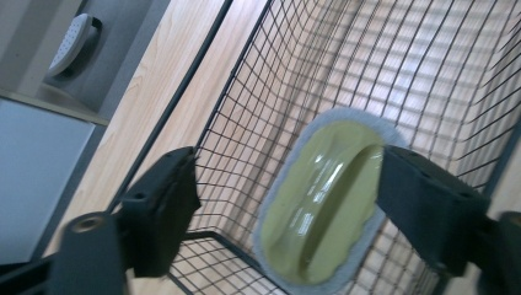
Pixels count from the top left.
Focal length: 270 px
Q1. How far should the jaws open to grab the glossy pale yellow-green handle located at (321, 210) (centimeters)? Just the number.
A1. 5.8

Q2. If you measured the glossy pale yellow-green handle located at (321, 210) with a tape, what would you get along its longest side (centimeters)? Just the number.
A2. 11.5

